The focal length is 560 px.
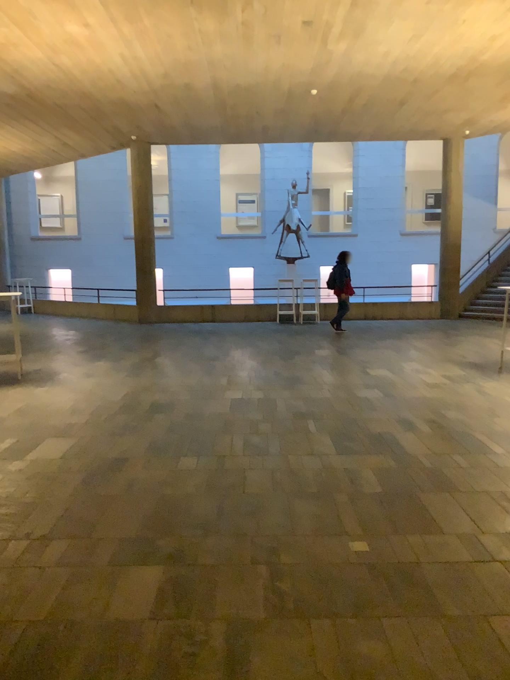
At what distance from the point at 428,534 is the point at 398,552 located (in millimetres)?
299

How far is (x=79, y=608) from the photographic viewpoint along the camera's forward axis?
2.53 metres

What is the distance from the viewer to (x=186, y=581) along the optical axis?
107 inches

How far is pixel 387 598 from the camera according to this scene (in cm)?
259

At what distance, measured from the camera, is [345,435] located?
4.98 meters

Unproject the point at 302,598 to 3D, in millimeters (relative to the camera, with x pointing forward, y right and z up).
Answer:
(2594, 225, -1221)

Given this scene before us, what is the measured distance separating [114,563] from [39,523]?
29.4 inches

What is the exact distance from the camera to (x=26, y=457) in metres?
4.54

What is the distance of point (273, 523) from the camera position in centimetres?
333

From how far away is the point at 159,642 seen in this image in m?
2.30

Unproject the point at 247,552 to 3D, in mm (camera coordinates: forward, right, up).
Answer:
(2998, -37, -1171)

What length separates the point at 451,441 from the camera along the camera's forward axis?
4.82 meters

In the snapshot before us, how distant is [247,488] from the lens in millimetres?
3857

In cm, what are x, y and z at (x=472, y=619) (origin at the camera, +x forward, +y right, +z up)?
(243, 95, -124)

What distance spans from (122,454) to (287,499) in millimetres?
1565
